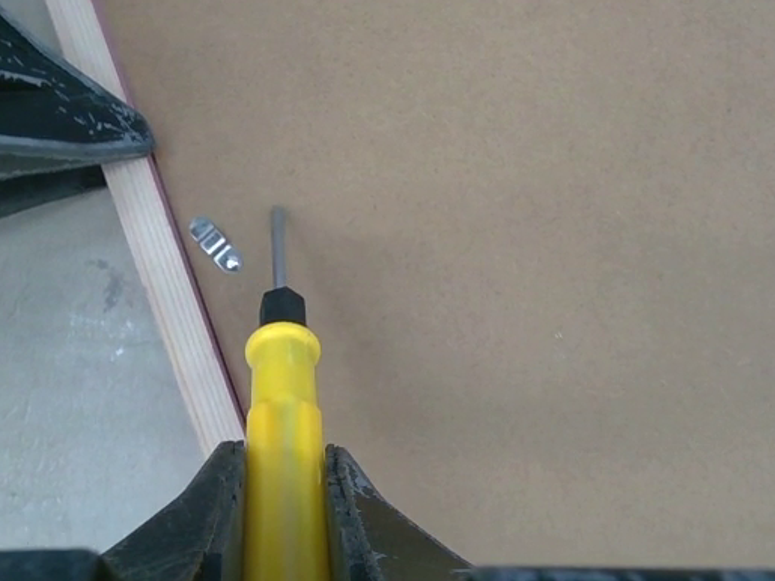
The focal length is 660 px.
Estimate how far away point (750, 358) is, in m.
0.217
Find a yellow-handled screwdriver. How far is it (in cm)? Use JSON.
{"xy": [283, 551], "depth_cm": 11.1}
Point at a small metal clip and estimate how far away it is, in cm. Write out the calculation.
Pixel: (212, 243)
Edges: (194, 219), (236, 270)
Size in pixels = sqrt((236 - 194)^2 + (270 - 219)^2) = 66 px
Real size: about 2.3 cm
Distance = focal length * real size / size in pixels = 660 * 2.3 / 66 = 23.0 cm
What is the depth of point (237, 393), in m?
0.222
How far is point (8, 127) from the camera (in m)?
0.174
